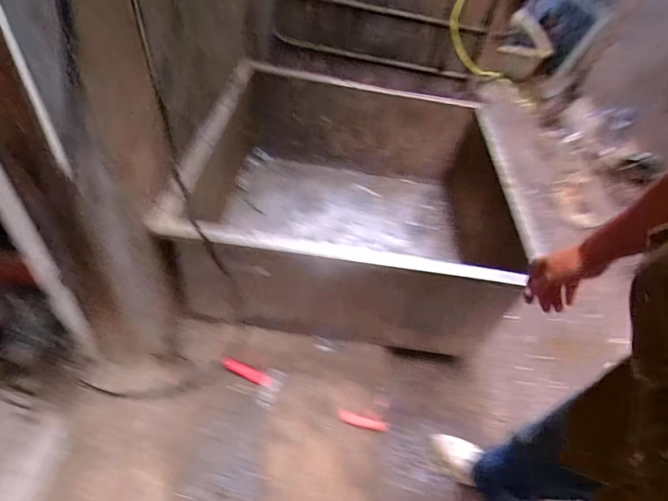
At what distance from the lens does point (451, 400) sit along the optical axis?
1261mm

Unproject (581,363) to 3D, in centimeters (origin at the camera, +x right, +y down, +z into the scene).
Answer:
(87.9, 40.2, 144.6)

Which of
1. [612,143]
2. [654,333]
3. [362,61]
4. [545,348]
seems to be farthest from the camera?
[612,143]

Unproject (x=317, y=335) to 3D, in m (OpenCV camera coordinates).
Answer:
(-0.050, 0.261, 1.243)

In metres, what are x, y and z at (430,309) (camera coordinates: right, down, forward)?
(0.264, 0.162, 1.117)

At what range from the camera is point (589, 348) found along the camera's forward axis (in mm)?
1490

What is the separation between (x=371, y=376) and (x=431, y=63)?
1.387 metres

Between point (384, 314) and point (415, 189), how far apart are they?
0.877m

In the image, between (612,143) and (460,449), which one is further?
(612,143)

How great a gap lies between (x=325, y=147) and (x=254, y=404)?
1.143m

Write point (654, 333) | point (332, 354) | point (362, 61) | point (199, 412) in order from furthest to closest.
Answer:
point (362, 61) → point (332, 354) → point (199, 412) → point (654, 333)

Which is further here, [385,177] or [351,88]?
[385,177]

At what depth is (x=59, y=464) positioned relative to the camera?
3.167ft

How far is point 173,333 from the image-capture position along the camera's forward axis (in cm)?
113.2

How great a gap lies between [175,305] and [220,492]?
48.4 centimetres

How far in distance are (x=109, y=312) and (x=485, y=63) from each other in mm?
2171

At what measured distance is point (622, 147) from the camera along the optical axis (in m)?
2.369

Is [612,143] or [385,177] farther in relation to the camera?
[612,143]

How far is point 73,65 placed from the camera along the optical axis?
621 millimetres

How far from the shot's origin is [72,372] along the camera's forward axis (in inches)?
48.74

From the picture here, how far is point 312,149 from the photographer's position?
1.840m

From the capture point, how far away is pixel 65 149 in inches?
28.51

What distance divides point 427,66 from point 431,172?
47.4cm
